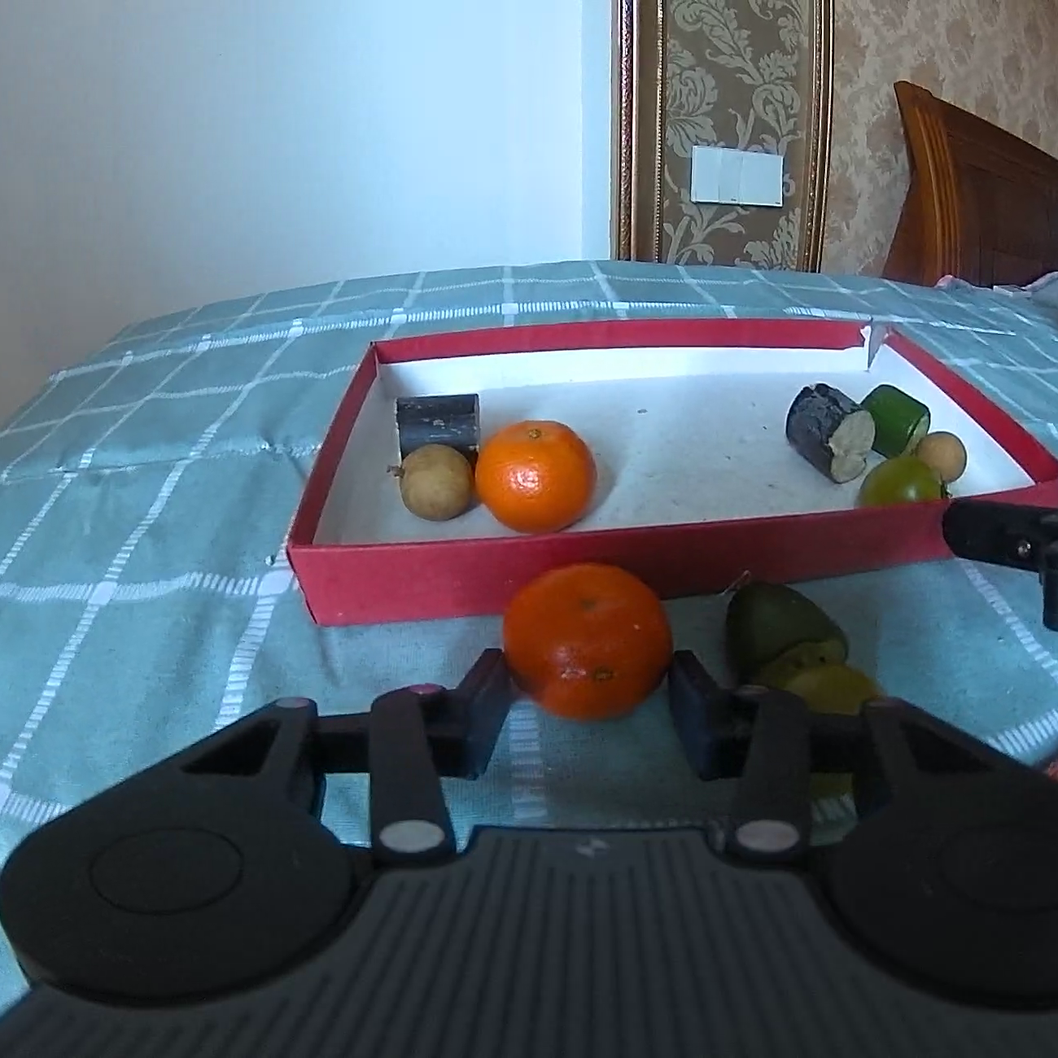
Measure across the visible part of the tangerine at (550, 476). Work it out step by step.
Real size ≈ 4.3 cm
Edge pixels: (474, 476), (596, 476)
Apparent size = 596 - 474 = 122 px
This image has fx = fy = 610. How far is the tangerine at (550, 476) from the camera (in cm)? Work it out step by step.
Depth = focal length × real size / apparent size = 610 × 4.3 / 122 = 21.5 cm
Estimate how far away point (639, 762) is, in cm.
14.6
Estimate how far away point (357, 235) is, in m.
0.726
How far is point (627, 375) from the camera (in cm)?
33.7
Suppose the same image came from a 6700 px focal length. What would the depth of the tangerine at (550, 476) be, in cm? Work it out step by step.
Depth = focal length × real size / apparent size = 6700 × 4.3 / 122 = 236.1 cm
